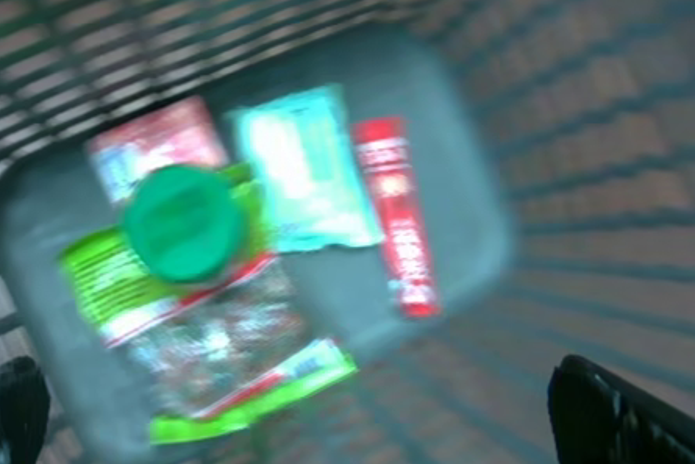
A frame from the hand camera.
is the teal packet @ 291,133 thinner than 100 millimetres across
yep
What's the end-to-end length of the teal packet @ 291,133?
113 millimetres
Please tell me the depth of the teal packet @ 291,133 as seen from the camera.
359 millimetres
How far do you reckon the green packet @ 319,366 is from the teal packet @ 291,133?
168 millimetres
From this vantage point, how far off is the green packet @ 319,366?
364 millimetres
